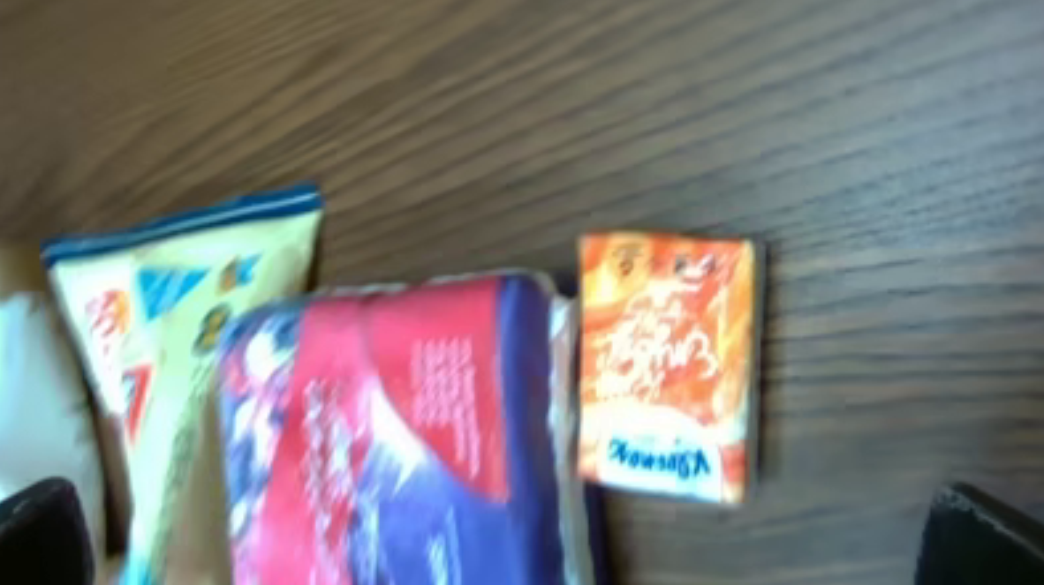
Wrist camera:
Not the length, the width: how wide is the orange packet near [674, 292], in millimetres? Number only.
50
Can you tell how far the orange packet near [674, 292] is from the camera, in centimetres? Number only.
24.4
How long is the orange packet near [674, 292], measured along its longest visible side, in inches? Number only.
2.9
